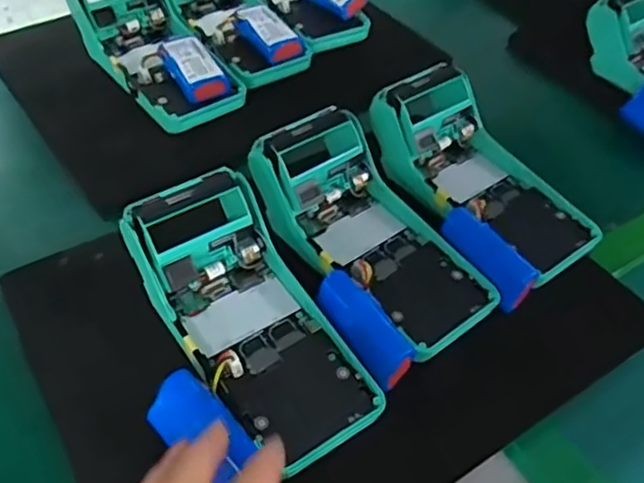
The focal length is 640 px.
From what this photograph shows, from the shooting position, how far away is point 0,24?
614 mm

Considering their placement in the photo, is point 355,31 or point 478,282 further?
point 355,31

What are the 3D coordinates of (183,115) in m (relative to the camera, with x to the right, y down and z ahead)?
(-0.104, -0.095, 0.484)

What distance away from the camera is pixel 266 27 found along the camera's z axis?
0.54 m

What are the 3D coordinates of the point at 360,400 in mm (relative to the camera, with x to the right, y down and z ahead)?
(21, 85, 345)

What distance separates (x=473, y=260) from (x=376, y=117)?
12.3 cm

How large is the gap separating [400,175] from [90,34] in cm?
28.4

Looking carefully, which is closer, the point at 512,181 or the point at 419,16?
the point at 512,181

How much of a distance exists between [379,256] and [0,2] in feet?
1.58

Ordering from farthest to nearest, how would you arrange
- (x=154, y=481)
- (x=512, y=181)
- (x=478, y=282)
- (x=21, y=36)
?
(x=21, y=36)
(x=512, y=181)
(x=478, y=282)
(x=154, y=481)

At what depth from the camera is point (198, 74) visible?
0.49m

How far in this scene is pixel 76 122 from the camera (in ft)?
1.74

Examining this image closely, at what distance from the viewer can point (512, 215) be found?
0.45m

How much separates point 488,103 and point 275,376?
38.3cm

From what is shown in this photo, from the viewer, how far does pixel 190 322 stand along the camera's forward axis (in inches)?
14.70

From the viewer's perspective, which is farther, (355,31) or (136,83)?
(355,31)

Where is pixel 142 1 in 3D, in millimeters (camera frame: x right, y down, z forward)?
(-151, -202, 542)

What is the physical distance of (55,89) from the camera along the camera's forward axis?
541 mm

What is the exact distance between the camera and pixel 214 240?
0.37 metres

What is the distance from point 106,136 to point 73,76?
0.216 ft

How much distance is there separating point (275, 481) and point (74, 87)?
1.370ft

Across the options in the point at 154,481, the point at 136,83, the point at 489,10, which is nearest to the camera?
the point at 154,481

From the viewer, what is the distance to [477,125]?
478mm
